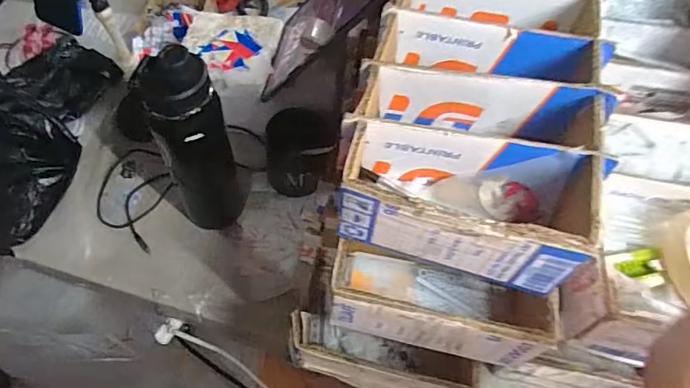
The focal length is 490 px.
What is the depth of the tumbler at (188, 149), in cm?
55.4
